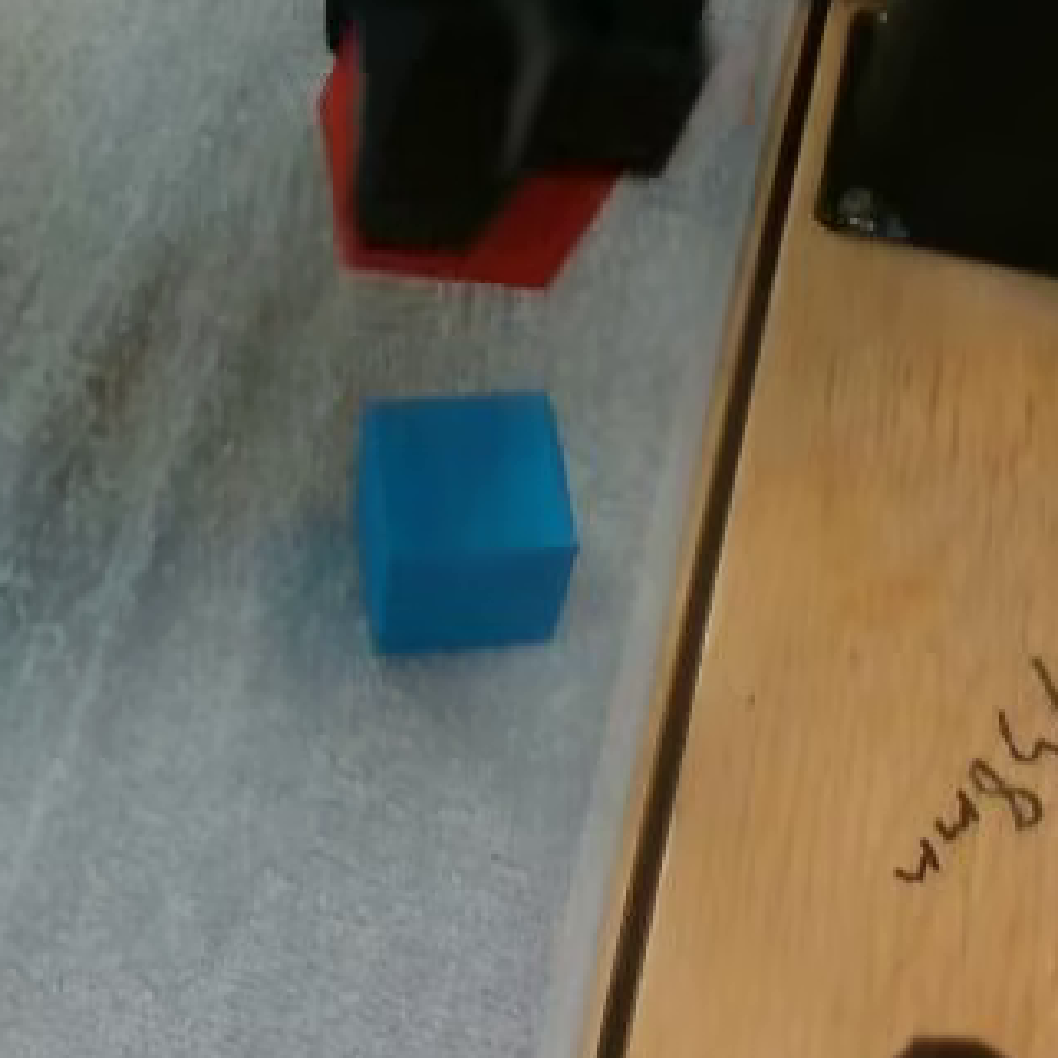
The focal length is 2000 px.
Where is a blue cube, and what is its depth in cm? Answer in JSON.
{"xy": [466, 496], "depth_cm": 41.4}
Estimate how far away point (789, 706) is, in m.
0.443
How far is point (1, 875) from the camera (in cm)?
42.0
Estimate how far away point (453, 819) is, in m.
0.430
